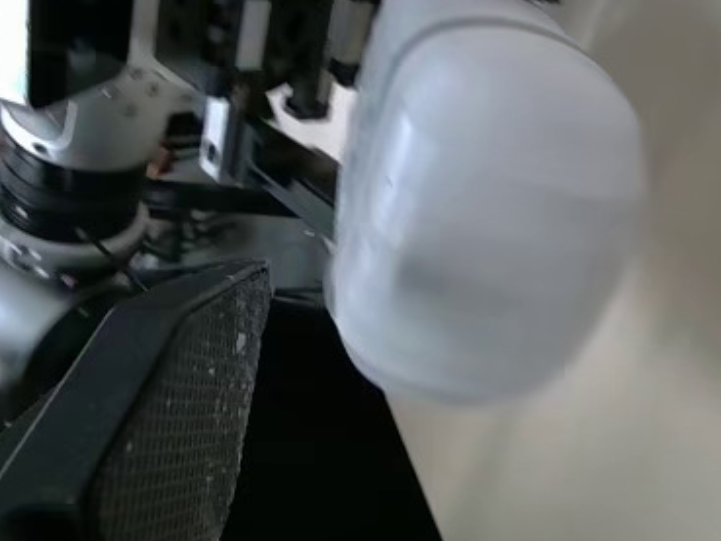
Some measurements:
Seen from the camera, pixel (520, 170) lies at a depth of 105 mm.
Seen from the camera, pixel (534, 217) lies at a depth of 107 mm.
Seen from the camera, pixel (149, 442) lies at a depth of 67 mm.
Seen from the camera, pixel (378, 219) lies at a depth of 112 mm.
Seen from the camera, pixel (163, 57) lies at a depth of 210 mm.
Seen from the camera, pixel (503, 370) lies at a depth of 119 mm.
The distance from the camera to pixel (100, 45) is 192 mm.
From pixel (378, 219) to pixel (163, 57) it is 123 mm.
